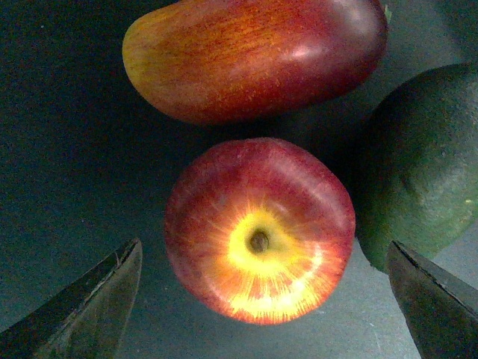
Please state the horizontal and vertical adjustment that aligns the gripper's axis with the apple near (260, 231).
Left by 0.001 meters, then up by 0.006 meters.
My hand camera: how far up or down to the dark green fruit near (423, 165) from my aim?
Up by 0.020 meters.
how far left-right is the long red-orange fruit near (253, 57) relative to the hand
Left by 0.003 meters.
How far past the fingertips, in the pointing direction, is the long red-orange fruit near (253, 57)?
About 0.043 meters.
